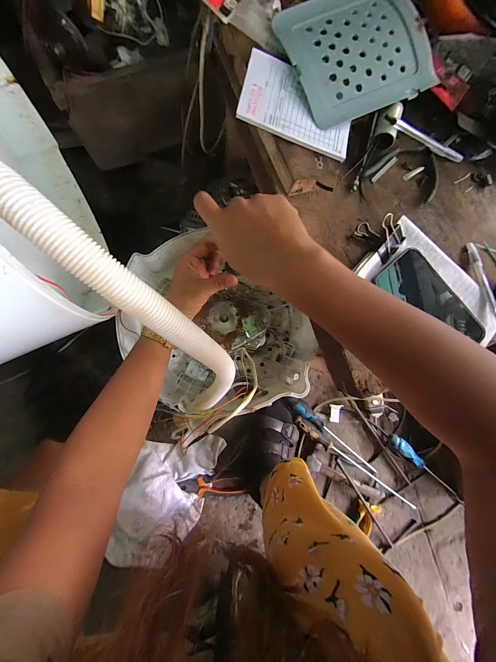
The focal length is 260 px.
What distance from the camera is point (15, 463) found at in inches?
23.31

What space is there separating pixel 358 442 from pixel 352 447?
0.064ft

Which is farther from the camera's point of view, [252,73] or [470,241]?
[470,241]

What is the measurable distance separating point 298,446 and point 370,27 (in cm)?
76.1

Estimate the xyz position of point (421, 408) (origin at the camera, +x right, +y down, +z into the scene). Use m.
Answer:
(0.142, 0.064, 0.213)

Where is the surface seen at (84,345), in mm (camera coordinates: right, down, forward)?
(-397, 35, 630)

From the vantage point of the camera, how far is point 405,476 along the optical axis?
0.669 m

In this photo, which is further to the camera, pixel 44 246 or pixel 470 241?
pixel 470 241

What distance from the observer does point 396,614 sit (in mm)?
187

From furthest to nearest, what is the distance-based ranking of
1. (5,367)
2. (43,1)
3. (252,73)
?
(5,367)
(43,1)
(252,73)

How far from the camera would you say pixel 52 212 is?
18.1 centimetres

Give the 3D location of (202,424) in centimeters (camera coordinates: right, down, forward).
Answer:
(-9.1, 18.6, 51.6)

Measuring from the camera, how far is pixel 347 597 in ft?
0.638

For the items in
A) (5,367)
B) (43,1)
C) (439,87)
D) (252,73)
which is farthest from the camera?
(5,367)

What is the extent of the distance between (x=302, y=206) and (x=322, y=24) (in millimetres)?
219

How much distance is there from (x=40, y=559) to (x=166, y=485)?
393 mm

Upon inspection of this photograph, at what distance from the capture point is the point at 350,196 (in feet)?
1.223

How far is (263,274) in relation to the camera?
0.775 feet

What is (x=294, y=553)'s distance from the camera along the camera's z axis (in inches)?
10.07

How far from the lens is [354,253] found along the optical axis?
0.368 metres

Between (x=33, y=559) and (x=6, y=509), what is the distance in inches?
7.04

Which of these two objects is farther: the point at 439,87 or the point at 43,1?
the point at 43,1

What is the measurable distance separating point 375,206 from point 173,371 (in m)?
0.502
